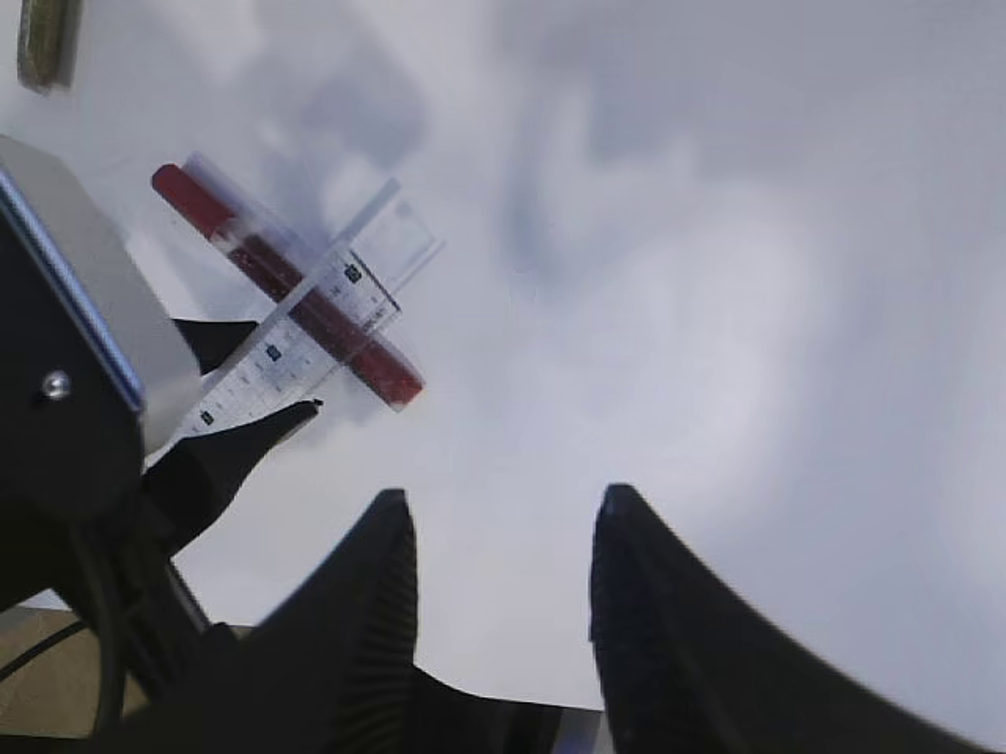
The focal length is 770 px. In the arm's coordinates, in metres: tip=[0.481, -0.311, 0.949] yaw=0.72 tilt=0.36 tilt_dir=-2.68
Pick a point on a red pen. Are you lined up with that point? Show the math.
Red pen: at (379, 365)
Where the gripper would land: (646, 280)
Error right in the picture ≈ -0.095 m
Error up in the picture ≈ -0.037 m
Picture right, in the arm's axes = (cos(yaw), sin(yaw)) = (cos(0.72), sin(0.72)) = (0.752, 0.659)
Picture up, in the arm's axes = (-sin(yaw), cos(yaw)) = (-0.659, 0.752)
Move = error right × picture right + error up × picture up = -0.095 × (0.752, 0.659) + (-0.037) × (-0.659, 0.752) = (-0.047, -0.090) m
New position = tip + move = (0.481, -0.311) + (-0.047, -0.090) = (0.434, -0.401) m
Distance to move = √((-0.047)² + (-0.090)²) = 0.102 m
Lined up (within 0.02 m)? 0.102 ≥ 0.02, so no
